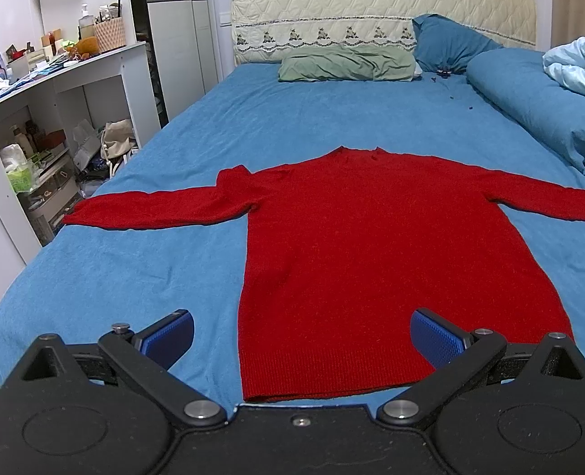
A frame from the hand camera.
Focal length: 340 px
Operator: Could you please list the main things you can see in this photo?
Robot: I can see a garment on a bed, pillows, a cluttered desk, a cabinet and a black gripper.
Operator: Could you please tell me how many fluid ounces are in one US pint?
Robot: 16 US fluid ounces
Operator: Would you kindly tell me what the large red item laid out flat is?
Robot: It is a long-sleeved sweater.
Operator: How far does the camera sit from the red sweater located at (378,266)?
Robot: Approximately 43.5 cm.
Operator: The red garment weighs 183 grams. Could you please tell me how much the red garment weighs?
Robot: The red garment weighs 183 grams.
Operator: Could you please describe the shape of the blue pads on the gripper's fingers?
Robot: The blue pads are roughly rectangular with flat faces.
